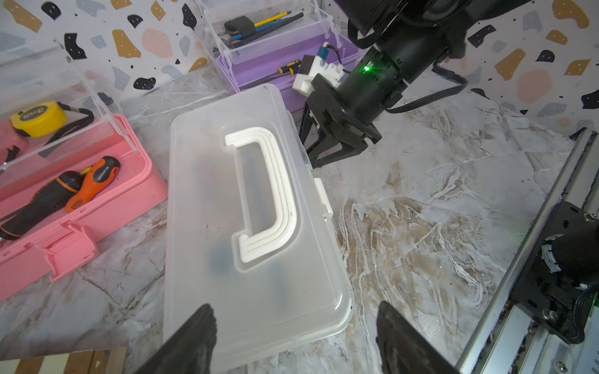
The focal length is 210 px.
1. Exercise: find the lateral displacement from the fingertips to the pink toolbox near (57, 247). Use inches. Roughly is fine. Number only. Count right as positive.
-12
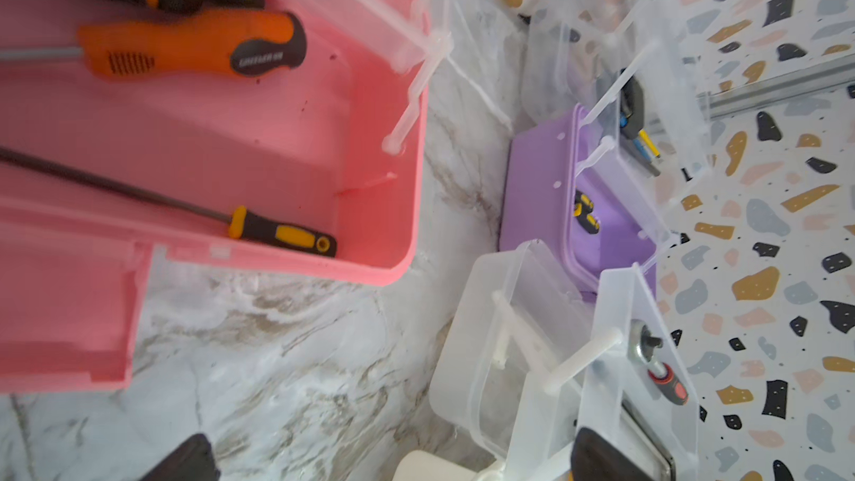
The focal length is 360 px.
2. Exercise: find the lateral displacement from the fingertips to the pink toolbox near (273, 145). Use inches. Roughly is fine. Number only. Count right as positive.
-3
